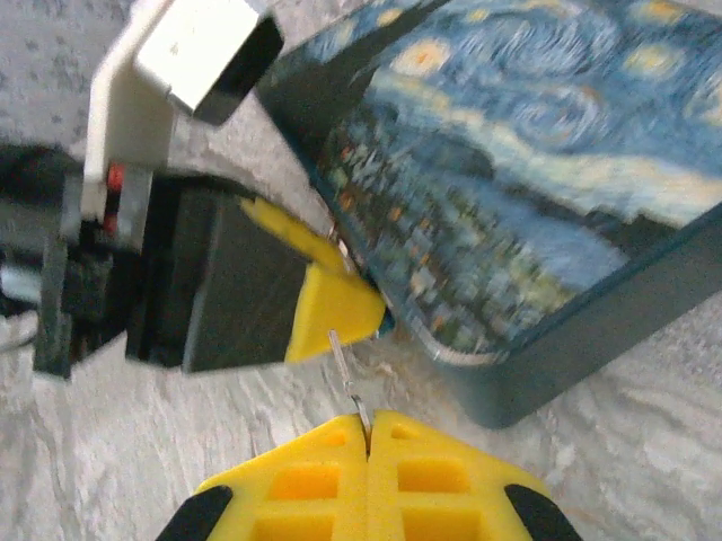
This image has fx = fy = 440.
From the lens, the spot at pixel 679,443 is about 15.2 centimeters away.
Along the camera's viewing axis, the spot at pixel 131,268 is 13.3 centimeters out.
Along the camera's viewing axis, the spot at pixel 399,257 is 12.4 centimeters out.
